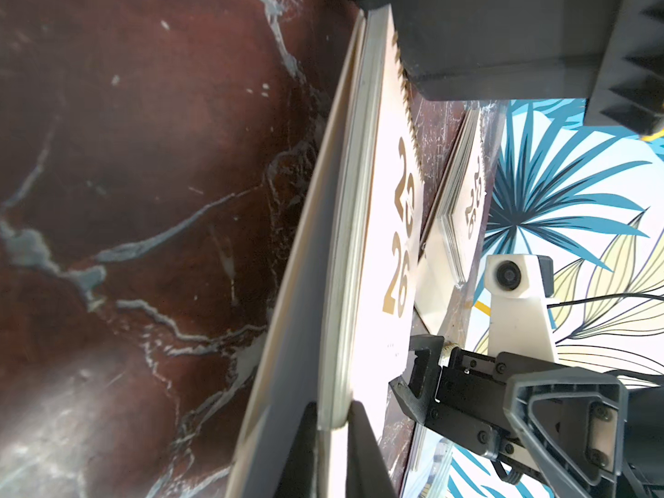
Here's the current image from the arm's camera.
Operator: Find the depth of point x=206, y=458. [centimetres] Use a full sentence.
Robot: The estimated depth of point x=206, y=458 from the camera is 12.7 centimetres.
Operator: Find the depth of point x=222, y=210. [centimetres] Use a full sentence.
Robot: The estimated depth of point x=222, y=210 from the camera is 11.1 centimetres.
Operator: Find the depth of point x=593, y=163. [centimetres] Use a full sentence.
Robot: The estimated depth of point x=593, y=163 from the camera is 55.0 centimetres.
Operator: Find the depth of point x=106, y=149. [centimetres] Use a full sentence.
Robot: The estimated depth of point x=106, y=149 from the camera is 8.0 centimetres.
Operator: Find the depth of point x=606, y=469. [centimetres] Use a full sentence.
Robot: The estimated depth of point x=606, y=469 from the camera is 15.7 centimetres.
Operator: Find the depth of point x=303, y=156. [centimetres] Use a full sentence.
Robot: The estimated depth of point x=303, y=156 from the camera is 14.0 centimetres.
